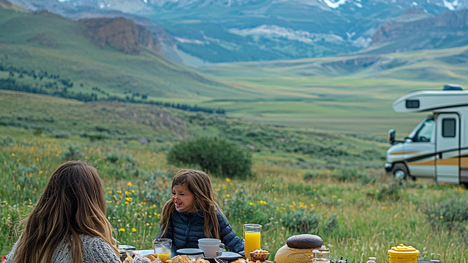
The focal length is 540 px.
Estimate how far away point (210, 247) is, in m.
3.631
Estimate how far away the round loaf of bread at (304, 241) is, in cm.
319.1
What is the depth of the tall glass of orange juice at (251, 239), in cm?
363.3
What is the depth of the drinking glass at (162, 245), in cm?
343.9
